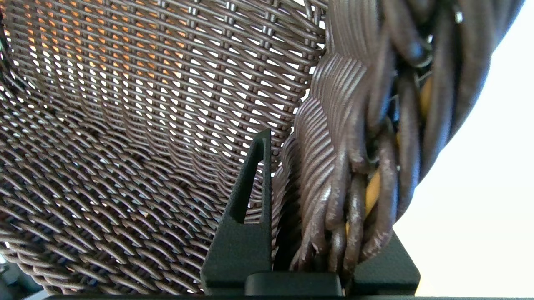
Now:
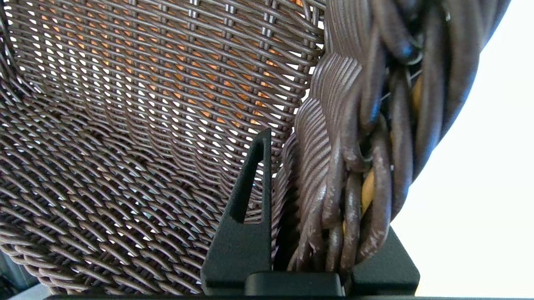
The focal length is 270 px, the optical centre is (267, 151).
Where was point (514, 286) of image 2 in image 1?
[466, 207]
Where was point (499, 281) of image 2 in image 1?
[453, 206]
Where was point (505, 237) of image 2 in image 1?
[447, 159]
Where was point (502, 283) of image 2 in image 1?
[456, 207]
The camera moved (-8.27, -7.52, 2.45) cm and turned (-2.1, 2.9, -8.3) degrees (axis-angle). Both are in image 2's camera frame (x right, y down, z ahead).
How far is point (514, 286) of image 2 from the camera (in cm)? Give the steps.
Match in image 1: (466, 207)
Lens distortion: small
With the camera's turn undone = (466, 207) rotated by (2.1, -2.9, 8.3) degrees = (435, 221)
Parallax in x = 435 − 514 = -79 px
Pixels from centre = 435 − 267 = 168 px
Depth = (focal length × move right − pixels from centre × move ahead) ÷ parallax = (270 × (-8.27) − 168 × 2.45) ÷ (-79) = (-2232.9 − 411.6) ÷ (-79) = -2644.5 ÷ (-79) = 33.5 cm
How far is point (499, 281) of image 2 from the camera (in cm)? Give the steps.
Match in image 1: (453, 206)
Lens distortion: small
With the camera's turn undone = (453, 206) rotated by (2.1, -2.9, 8.3) degrees = (423, 218)
Parallax in x = 423 − 499 = -76 px
Pixels from centre = 423 − 267 = 156 px
Depth = (focal length × move right − pixels from centre × move ahead) ÷ parallax = (270 × (-8.27) − 156 × 2.45) ÷ (-76) = (-2232.9 − 382.2) ÷ (-76) = -2615.1 ÷ (-76) = 34.4 cm
